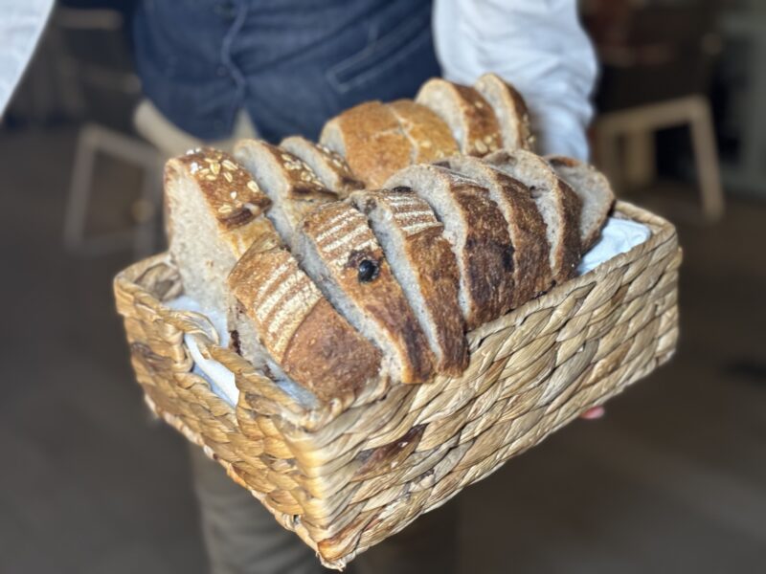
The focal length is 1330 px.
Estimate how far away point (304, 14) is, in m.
1.164
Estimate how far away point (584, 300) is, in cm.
91.6
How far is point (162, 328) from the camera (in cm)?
91.2
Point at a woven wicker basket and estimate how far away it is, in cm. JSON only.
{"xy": [398, 421], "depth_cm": 81.6}
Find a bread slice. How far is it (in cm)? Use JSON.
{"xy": [421, 270], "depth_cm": 84.8}
